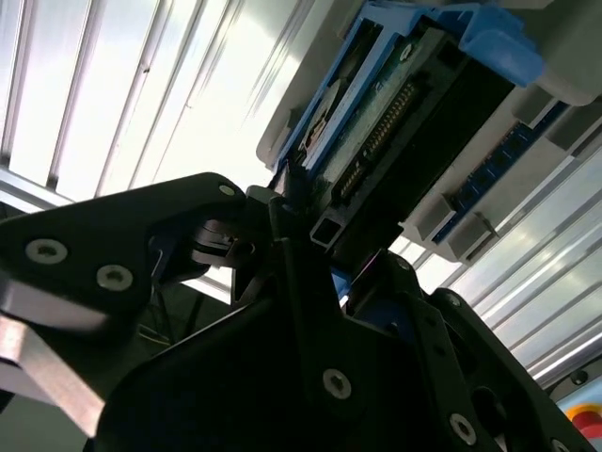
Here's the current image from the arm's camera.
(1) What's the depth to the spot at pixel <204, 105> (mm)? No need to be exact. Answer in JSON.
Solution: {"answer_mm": 281}
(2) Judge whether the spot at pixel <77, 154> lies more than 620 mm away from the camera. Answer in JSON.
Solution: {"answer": false}
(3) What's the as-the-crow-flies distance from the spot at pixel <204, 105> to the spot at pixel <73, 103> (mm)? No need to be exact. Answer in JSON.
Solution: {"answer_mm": 103}
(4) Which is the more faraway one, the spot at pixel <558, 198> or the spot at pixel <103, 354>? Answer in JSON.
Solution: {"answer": "spot at pixel <558, 198>"}
